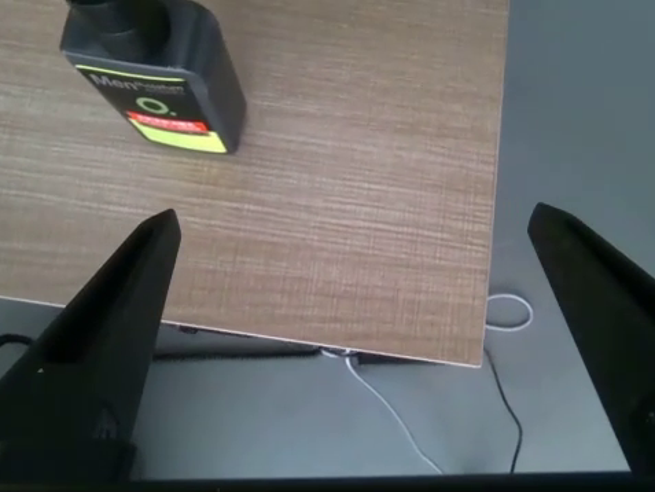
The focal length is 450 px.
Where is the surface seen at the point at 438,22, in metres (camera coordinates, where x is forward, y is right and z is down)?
(0.310, 0.077, -0.154)

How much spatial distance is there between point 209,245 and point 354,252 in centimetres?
9.2

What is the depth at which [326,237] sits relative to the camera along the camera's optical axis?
0.283 metres

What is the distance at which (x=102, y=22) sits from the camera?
169mm

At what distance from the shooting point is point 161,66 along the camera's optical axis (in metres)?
0.192

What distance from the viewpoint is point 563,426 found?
0.983 meters

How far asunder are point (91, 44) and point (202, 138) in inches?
3.19

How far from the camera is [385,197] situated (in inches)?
11.37

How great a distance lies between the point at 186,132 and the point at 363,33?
0.469 ft

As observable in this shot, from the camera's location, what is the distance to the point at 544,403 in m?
0.989

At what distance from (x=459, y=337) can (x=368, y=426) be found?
0.782 meters

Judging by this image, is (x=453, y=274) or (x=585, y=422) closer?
(x=453, y=274)

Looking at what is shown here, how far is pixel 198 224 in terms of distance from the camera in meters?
0.283

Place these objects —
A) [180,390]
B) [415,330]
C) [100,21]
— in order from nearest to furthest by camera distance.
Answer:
[100,21] < [415,330] < [180,390]

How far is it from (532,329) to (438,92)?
2.814 ft

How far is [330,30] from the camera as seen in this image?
0.308 m

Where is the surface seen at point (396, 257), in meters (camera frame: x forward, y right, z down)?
(0.281, 0.043, 0.007)

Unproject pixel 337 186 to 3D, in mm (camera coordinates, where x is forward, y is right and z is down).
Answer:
(290, 6, -39)

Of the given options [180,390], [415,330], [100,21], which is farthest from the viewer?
[180,390]

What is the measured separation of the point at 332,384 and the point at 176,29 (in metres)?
0.891

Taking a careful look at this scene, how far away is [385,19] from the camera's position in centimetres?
31.0

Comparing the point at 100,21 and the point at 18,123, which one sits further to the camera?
the point at 18,123

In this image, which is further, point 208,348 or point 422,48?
point 208,348
